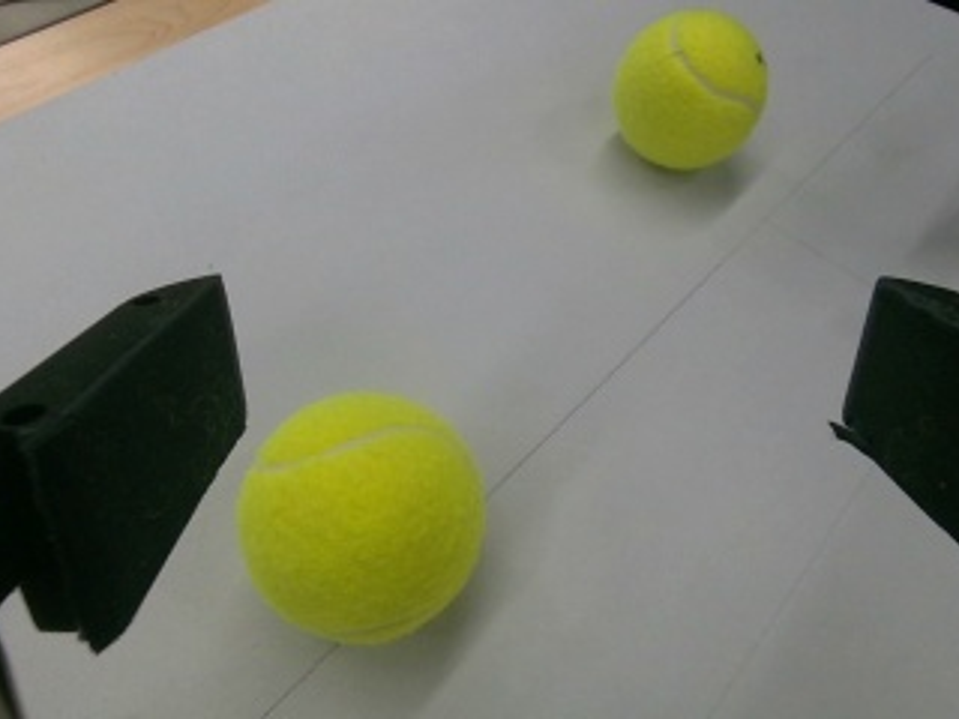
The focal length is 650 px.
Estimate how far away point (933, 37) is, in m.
0.392
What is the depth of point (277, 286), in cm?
26.4
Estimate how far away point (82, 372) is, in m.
0.068
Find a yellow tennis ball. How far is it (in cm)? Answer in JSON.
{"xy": [361, 498], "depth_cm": 15.2}
